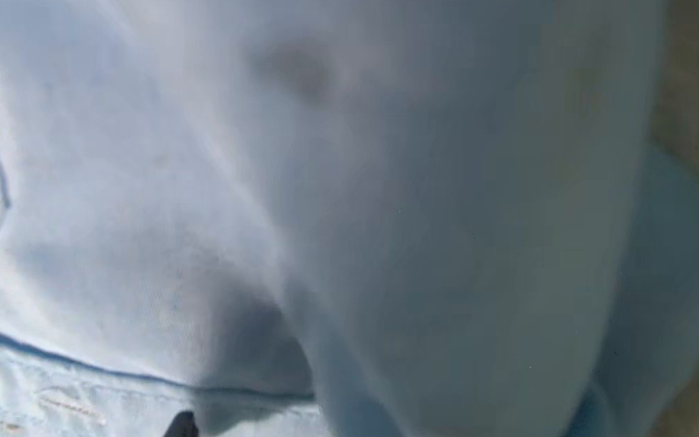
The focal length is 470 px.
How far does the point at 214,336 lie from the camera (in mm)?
96

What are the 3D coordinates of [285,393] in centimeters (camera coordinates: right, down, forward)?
(-1.4, 3.3, 10.0)

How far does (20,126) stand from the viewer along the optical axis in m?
0.062

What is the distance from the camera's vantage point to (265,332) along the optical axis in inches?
3.62

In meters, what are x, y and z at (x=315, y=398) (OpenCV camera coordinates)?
(-0.007, 0.033, 0.097)

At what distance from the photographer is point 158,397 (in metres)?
0.109

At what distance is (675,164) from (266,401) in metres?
0.080

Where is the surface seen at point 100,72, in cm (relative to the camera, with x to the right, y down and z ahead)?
(-3.2, -1.7, 5.4)

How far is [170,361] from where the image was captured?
102mm

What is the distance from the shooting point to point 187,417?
0.283 feet

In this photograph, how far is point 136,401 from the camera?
11.1 centimetres

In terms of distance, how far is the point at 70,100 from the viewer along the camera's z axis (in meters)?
0.058

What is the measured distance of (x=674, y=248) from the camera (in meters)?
0.066
